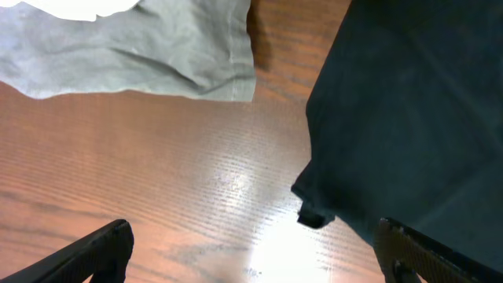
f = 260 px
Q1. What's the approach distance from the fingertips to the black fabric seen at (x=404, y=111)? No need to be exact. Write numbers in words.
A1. Seven inches.

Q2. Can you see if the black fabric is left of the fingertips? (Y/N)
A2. N.

